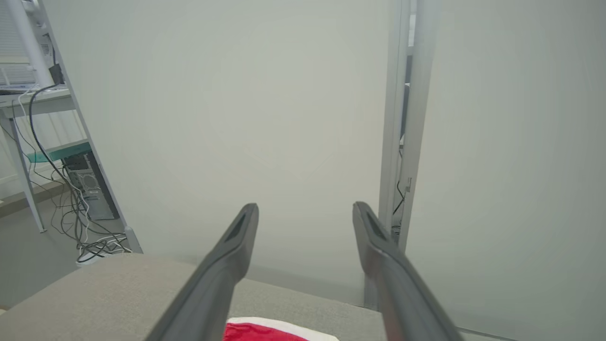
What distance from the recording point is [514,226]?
0.427 meters

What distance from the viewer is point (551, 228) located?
0.404 meters

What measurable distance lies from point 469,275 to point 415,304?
562mm

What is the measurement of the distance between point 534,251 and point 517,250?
0.027m

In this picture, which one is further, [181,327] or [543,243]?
[543,243]

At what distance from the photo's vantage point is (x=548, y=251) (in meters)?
0.417

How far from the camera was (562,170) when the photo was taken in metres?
0.369

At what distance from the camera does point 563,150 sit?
14.04 inches

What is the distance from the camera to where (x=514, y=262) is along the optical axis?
449 millimetres

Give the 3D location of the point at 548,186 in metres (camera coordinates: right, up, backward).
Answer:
(0.421, 0.004, -0.384)

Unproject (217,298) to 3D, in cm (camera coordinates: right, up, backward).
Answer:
(-2.6, -3.3, -7.0)

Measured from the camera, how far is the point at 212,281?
0.240ft

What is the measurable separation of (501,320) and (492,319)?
0.017 m

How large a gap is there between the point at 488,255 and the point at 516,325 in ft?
0.617

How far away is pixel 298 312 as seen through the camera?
40.5 cm

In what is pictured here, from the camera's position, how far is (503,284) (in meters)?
0.473

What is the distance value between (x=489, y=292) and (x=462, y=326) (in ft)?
0.378

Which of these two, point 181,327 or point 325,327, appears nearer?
point 181,327

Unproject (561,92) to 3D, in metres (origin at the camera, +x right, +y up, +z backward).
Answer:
(0.382, 0.143, -0.325)

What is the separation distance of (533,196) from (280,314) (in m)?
0.489
